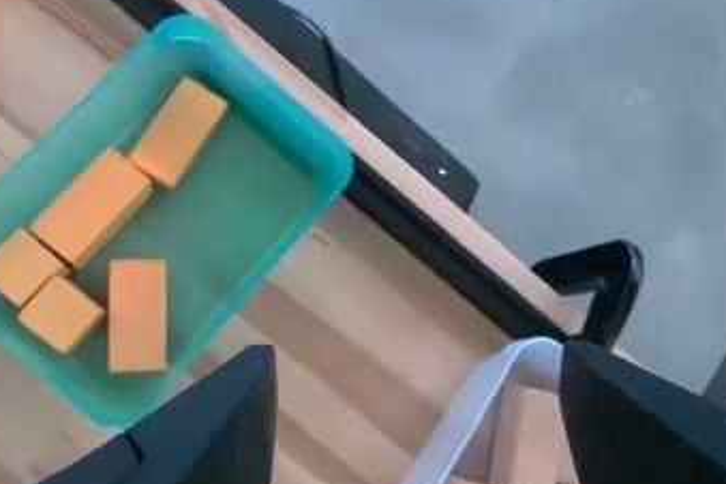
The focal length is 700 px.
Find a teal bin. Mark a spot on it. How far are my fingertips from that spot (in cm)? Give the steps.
Where the fingertips would meet: at (427, 370), depth ≈ 10.9 cm
Teal bin: at (135, 251), depth ≈ 40.2 cm
Ahead = object depth - fingertip depth = 40.2 - 10.9 = 29.3 cm
Right of the fingertips ≈ -14.0 cm
Down from the fingertips ≈ -1.9 cm
Distance = √(ahead² + right² + down²) = √(29.3² + (-14.0)² + (-1.9)²) = 32.5 cm
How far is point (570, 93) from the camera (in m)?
1.607
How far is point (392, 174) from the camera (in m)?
0.432
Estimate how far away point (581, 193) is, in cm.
156.6
